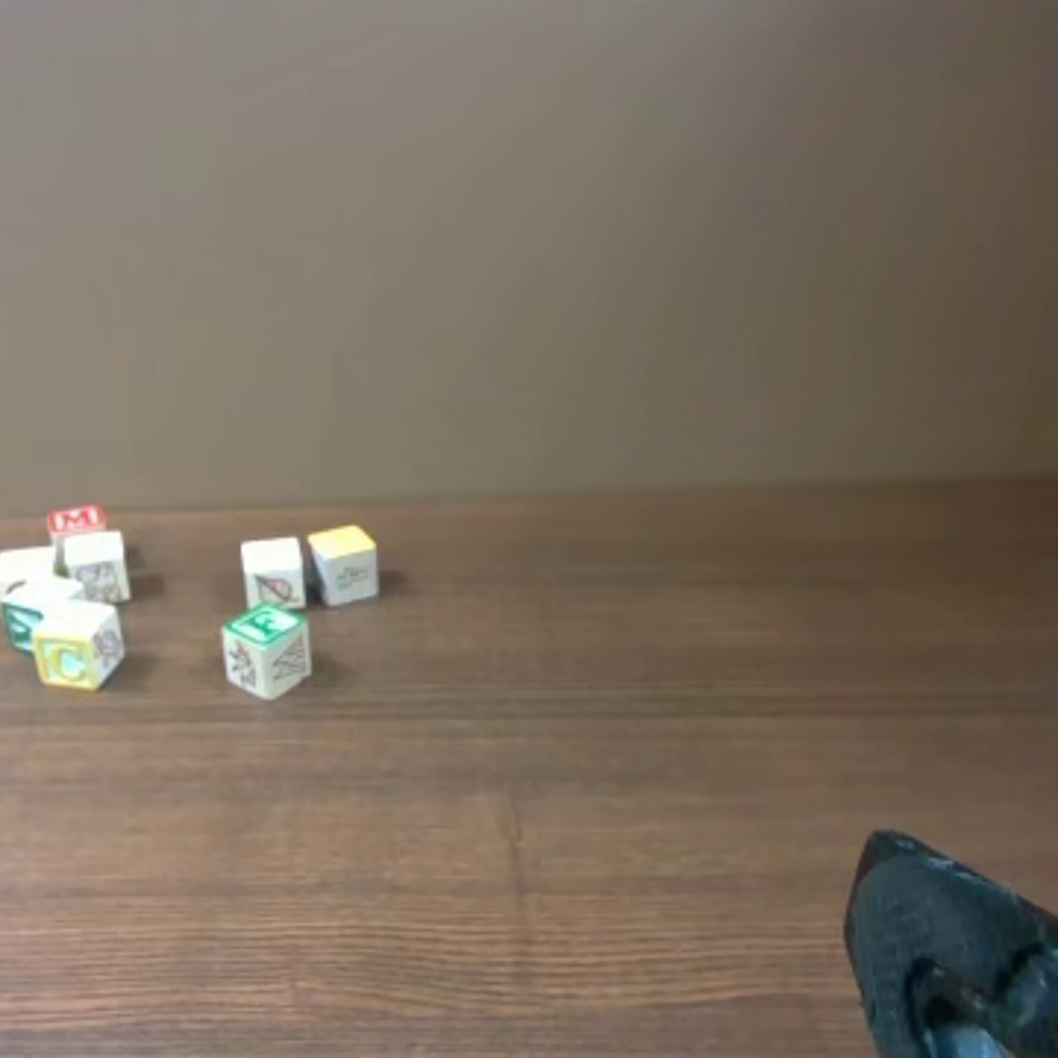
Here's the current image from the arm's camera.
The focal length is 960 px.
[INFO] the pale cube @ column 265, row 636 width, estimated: 1.6 inches
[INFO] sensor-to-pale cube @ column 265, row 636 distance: 17.1 inches
